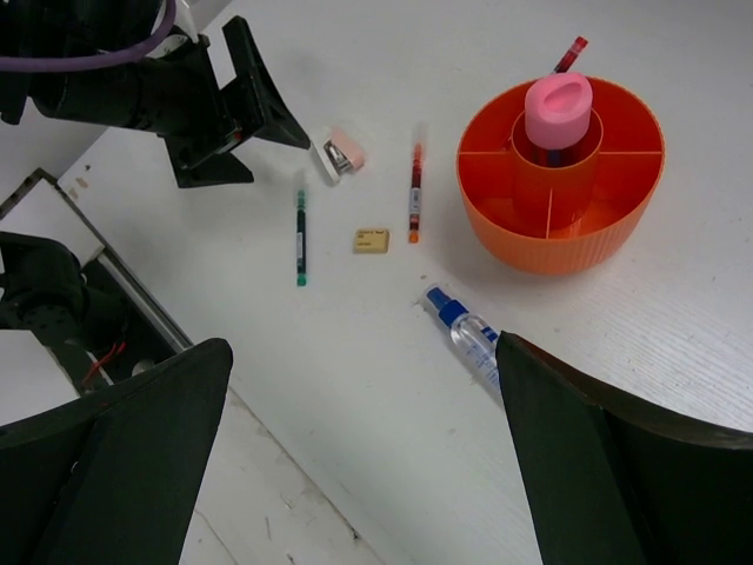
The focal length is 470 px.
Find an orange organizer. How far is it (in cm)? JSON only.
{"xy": [515, 199], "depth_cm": 39.3}
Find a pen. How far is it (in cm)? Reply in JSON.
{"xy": [301, 193], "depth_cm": 52.0}
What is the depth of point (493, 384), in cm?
39.1
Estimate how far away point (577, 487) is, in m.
0.090
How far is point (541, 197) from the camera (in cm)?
35.2
